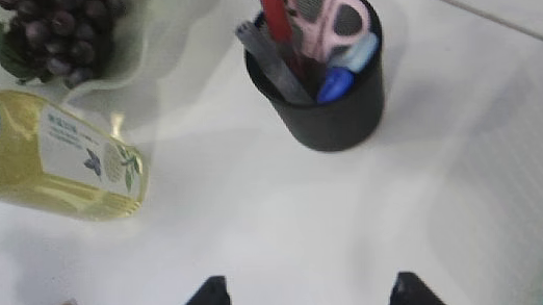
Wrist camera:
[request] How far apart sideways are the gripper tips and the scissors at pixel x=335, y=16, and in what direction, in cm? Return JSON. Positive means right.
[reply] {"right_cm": 2}
